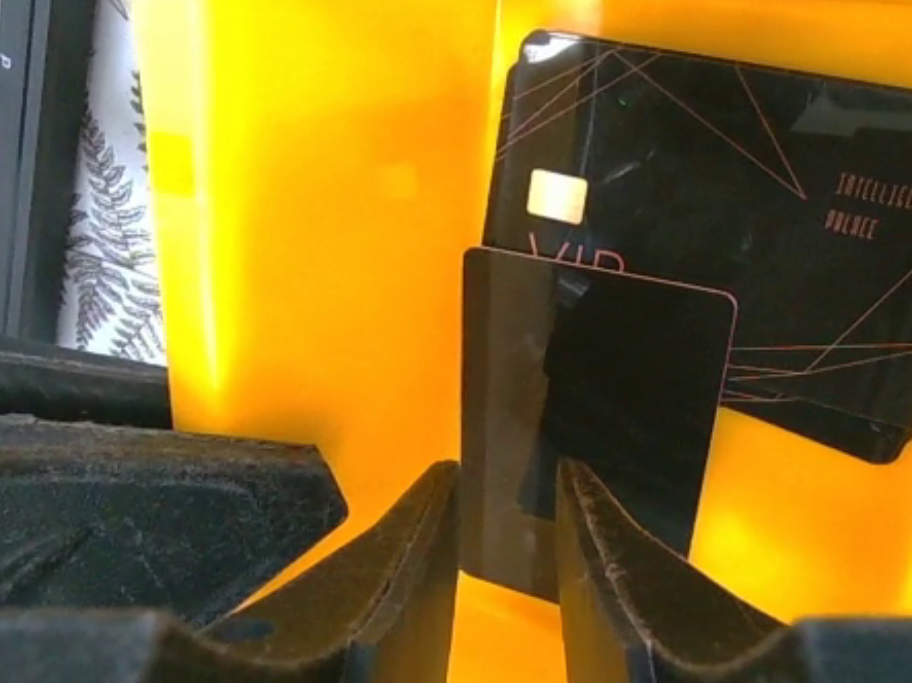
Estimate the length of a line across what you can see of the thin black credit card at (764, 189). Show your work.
Actual size ≈ 6.0 cm
Edge pixels: (730, 406), (784, 71)
Size in the image = √((784 - 730)² + (406 - 71)²) = 339 px
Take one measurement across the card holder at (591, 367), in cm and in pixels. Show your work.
Actual size ≈ 5.1 cm
Edge pixels: (462, 413), (705, 458)
Size in the image = √((705 - 462)² + (458 - 413)²) = 247 px
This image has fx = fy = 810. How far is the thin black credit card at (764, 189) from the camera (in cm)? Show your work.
Distance from the camera = focal length × actual size / size in the image = 810 × 6.0 / 339 = 14.3 cm
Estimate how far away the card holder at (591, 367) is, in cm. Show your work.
Distance from the camera = focal length × actual size / size in the image = 810 × 5.1 / 247 = 16.7 cm
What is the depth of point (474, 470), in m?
0.18
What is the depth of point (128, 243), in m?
0.21
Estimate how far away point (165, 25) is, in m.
0.09
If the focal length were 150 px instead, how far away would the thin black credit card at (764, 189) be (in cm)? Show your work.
Distance from the camera = focal length × actual size / size in the image = 150 × 6.0 / 339 = 2.7 cm
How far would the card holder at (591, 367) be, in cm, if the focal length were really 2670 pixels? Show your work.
Distance from the camera = focal length × actual size / size in the image = 2670 × 5.1 / 247 = 55.1 cm
